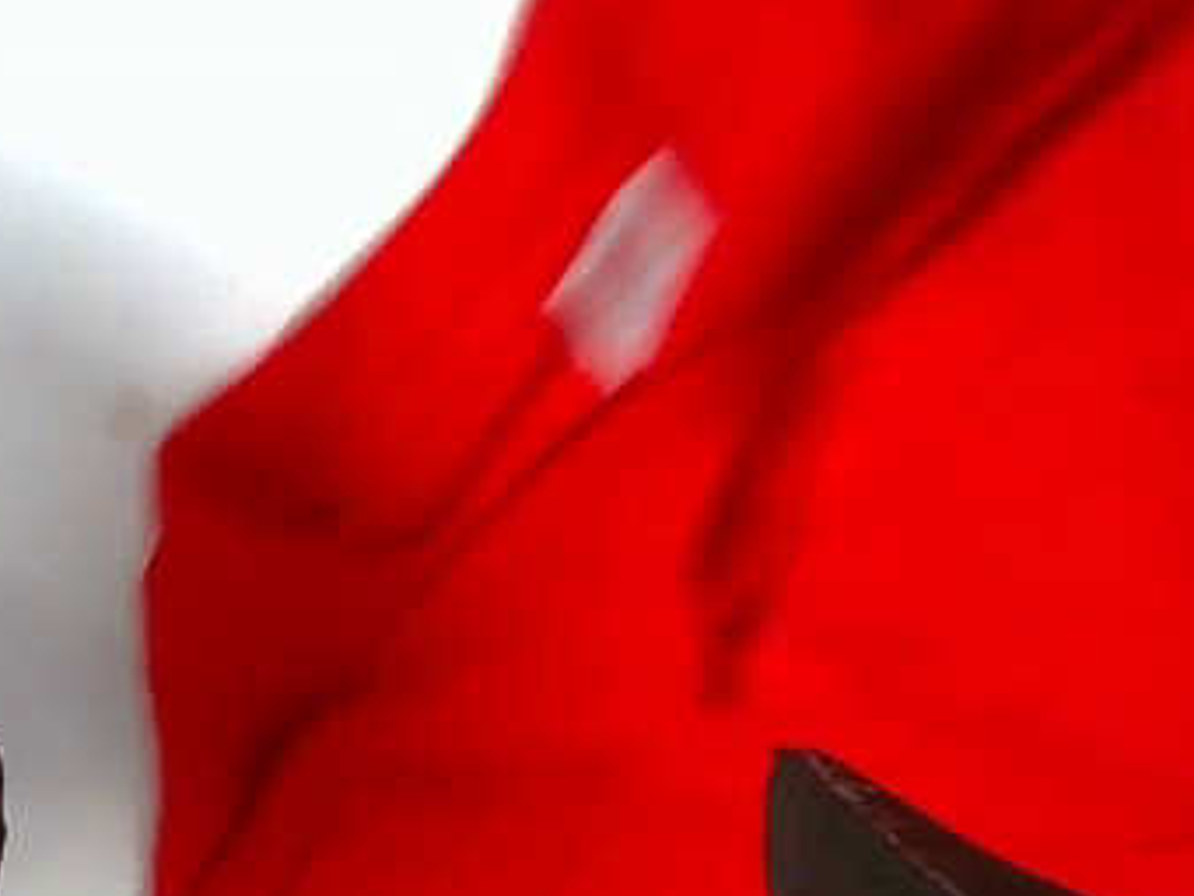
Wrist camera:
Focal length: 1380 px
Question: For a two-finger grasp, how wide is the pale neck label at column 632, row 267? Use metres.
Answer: 0.019

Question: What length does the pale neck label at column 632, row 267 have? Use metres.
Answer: 0.034

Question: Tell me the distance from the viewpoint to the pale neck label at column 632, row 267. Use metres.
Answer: 0.229

